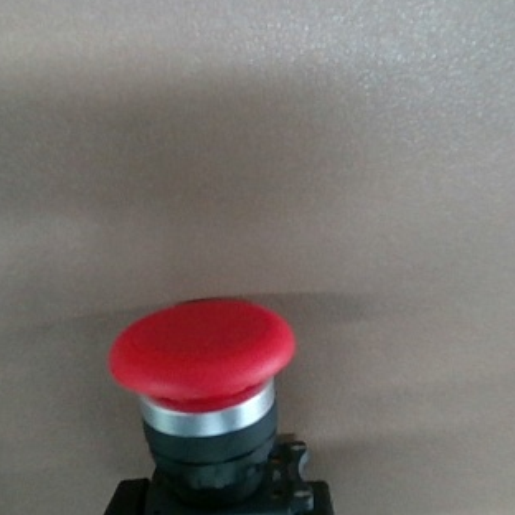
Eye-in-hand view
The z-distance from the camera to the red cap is 13.2 centimeters.
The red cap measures 3.9 centimeters across.
